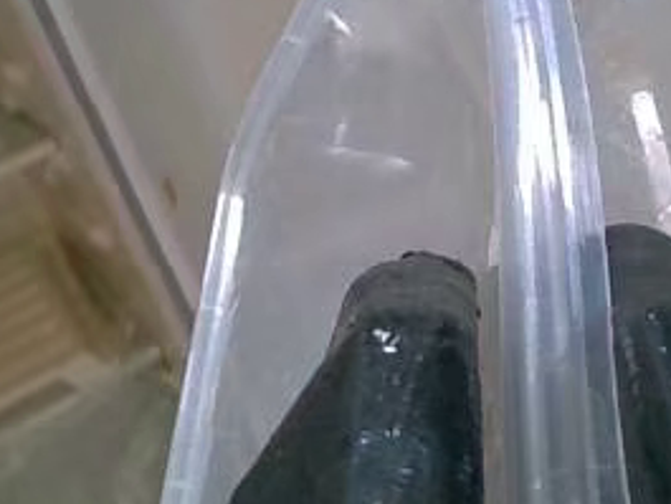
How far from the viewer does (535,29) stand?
0.310ft

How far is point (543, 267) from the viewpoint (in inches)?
3.14

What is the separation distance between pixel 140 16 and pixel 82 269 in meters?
0.451

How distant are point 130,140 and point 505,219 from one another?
40.5 cm

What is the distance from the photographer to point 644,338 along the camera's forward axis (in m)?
0.073

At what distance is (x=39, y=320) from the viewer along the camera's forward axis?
813mm

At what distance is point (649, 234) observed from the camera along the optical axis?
0.278 ft

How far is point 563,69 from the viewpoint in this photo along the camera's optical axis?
92 mm

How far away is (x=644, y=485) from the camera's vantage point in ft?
0.217

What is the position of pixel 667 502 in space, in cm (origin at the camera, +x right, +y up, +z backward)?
(2.1, -1.6, -6.3)

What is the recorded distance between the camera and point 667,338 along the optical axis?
2.80 inches

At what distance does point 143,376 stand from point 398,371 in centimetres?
71.8

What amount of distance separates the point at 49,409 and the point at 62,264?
6.69 inches

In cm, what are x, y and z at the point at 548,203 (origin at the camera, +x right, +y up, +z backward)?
(1.7, 0.4, -8.3)

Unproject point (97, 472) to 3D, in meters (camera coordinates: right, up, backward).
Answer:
(-0.176, -0.163, -0.788)

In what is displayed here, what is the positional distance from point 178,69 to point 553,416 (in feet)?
1.337

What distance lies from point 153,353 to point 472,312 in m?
0.703

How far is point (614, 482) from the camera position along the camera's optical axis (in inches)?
2.74
